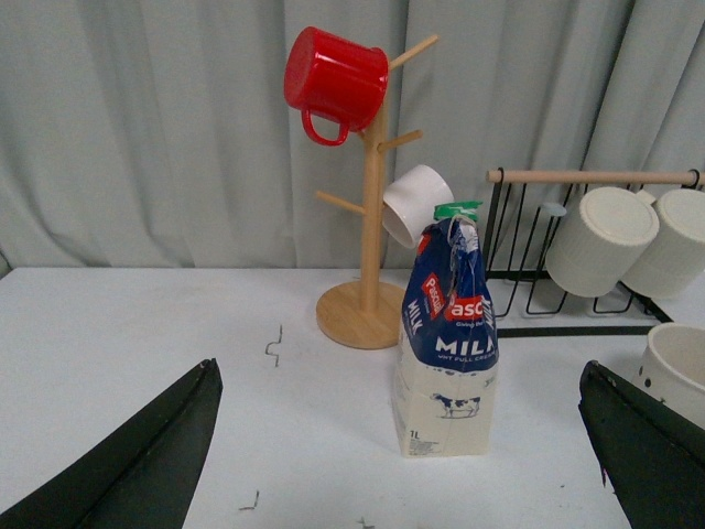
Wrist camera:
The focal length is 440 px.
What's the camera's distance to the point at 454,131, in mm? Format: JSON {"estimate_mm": 507}
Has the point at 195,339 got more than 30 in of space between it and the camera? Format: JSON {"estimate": false}
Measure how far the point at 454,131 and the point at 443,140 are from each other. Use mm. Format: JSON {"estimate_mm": 16}
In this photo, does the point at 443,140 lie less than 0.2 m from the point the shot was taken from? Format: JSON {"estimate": false}
